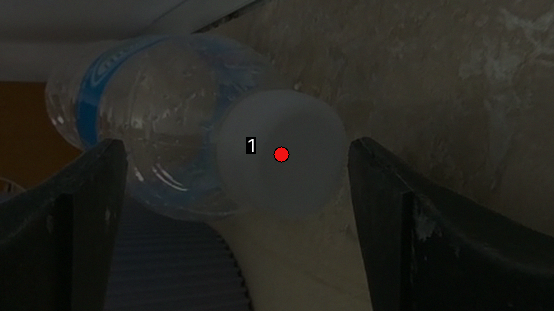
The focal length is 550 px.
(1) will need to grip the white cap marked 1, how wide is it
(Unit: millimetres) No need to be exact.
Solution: about 33 mm
